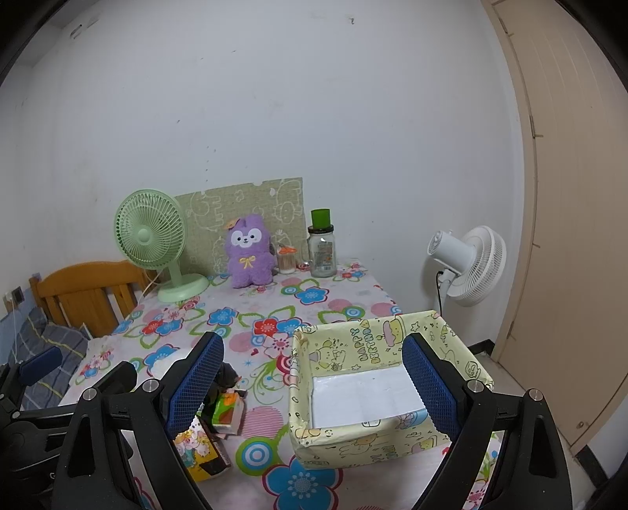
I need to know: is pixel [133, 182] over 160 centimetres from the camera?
no
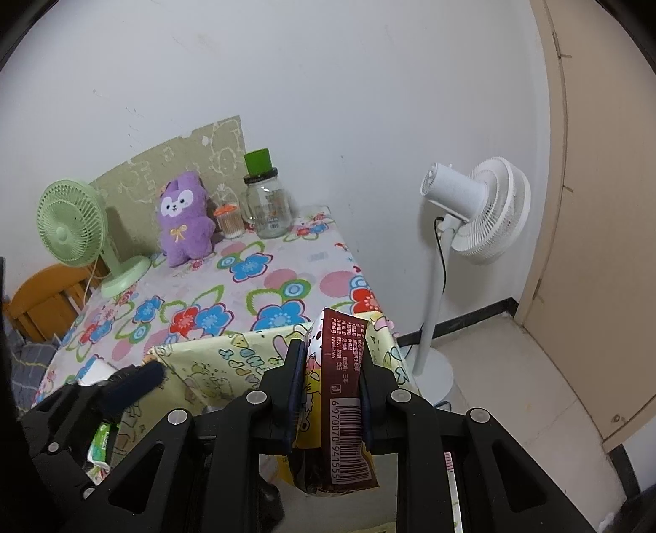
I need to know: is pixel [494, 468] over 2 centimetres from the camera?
yes
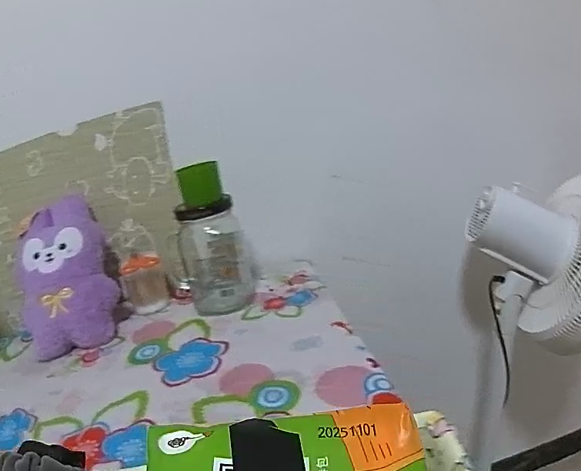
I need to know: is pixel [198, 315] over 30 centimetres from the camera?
yes
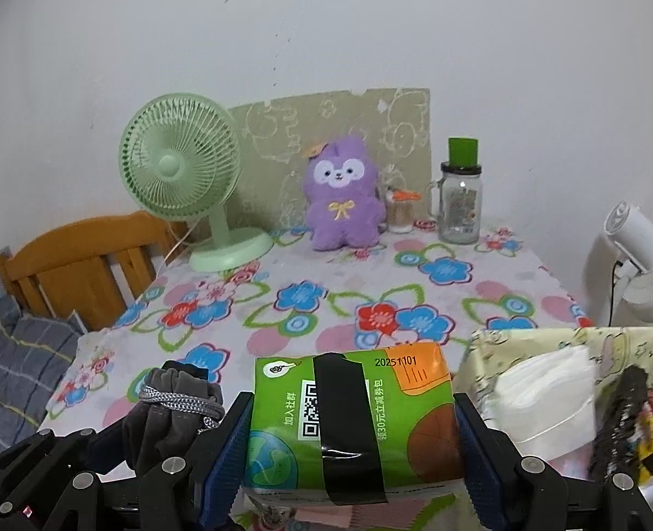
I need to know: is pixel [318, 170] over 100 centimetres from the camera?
no
